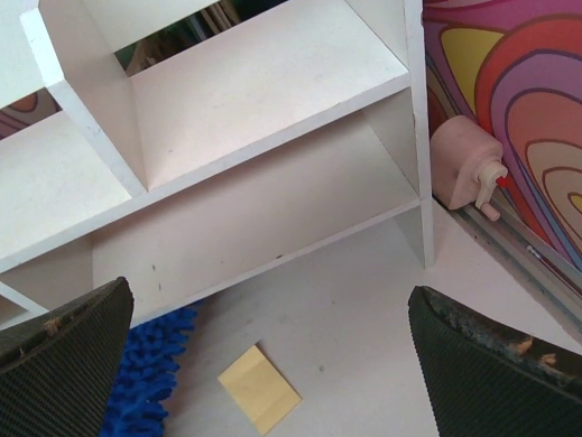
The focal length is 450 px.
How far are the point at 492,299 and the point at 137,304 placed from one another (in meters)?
0.338

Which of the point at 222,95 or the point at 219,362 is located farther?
the point at 219,362

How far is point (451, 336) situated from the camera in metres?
0.117

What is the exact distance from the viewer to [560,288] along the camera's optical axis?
1.472ft

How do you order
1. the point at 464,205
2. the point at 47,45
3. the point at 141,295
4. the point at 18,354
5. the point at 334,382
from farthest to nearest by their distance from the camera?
the point at 464,205, the point at 334,382, the point at 141,295, the point at 47,45, the point at 18,354

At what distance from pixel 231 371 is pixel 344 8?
35.4 centimetres

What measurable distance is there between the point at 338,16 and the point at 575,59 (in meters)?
0.175

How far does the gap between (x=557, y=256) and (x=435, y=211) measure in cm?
13.8

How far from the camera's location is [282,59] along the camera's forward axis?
0.328 meters

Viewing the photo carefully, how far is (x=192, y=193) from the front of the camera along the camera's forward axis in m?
0.458

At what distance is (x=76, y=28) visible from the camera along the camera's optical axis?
27.4cm

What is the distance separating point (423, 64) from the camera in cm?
28.2

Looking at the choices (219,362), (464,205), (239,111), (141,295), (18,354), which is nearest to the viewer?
(18,354)

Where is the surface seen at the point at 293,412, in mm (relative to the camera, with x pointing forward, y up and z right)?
(420, -188, 2)

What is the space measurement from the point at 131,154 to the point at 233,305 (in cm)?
27.0

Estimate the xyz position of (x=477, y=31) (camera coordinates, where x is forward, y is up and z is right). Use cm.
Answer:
(41.3, 16.8, 16.8)

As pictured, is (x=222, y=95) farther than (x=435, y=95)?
No

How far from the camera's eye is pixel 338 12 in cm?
34.3

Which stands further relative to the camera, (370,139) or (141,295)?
(370,139)

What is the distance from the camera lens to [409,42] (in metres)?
0.269

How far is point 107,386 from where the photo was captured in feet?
0.410

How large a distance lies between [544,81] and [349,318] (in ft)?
0.904

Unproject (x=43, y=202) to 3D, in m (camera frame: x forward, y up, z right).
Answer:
(0.313, 0.012, -0.179)
